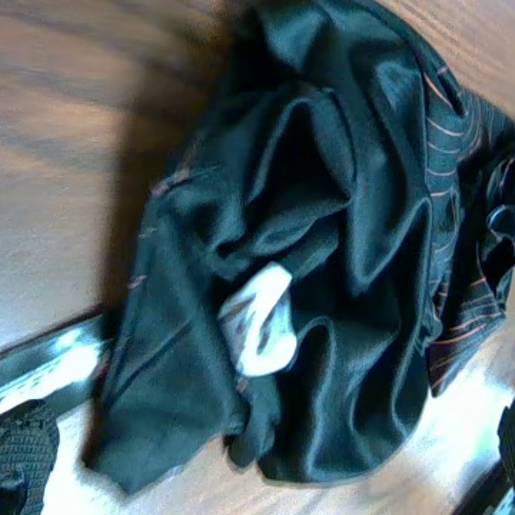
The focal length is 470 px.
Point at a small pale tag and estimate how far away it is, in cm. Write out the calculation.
Location: (263, 322)
Edge pixels: (253, 275), (262, 375)
Apparent span = sqrt((262 - 253)**2 + (375 - 275)**2) = 100 px
Physical span ~ 3.4 cm
Distance = focal length * physical span / apparent span = 470 * 3.4 / 100 = 16.0 cm
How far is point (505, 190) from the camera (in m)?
0.307
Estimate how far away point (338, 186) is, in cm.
14.5
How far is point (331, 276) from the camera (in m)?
0.183
